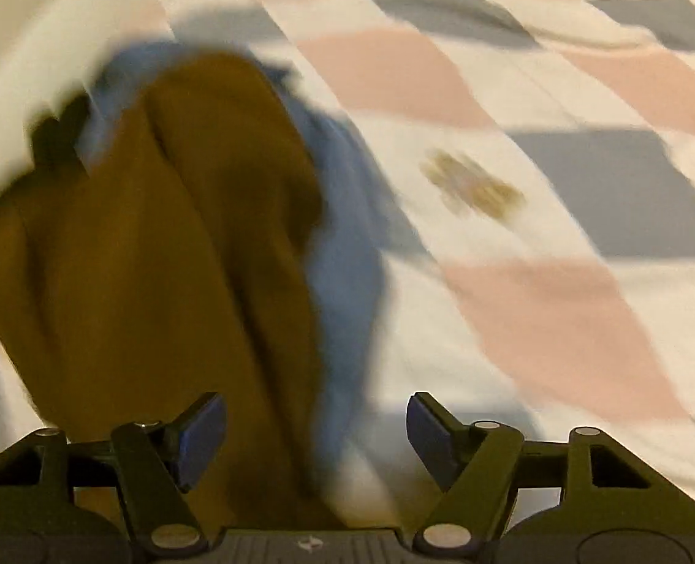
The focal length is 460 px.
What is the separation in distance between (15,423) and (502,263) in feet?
1.677

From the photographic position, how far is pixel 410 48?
0.407 metres

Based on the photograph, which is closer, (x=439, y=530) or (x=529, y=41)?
(x=439, y=530)

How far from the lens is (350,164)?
1.016 ft

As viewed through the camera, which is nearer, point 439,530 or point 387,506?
point 439,530

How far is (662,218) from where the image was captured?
29.4 cm

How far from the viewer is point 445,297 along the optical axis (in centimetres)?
33.7

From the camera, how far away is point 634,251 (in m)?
0.296

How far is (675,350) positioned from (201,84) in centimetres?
37.0

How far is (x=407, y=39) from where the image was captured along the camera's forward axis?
0.412 metres

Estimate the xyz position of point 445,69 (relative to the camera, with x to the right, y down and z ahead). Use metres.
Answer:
(0.096, -0.202, 0.394)

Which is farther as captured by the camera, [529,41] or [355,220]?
[529,41]

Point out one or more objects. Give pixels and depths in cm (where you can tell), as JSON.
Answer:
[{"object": "quilt", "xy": [592, 203], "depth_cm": 31.8}, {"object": "brown garment", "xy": [170, 251]}]

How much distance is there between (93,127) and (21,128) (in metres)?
0.424

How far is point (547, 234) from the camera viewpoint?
12.80 inches

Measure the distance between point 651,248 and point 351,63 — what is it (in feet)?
1.022

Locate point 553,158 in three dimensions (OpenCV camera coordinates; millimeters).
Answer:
(171, -103, 341)

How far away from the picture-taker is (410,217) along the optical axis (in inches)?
14.24
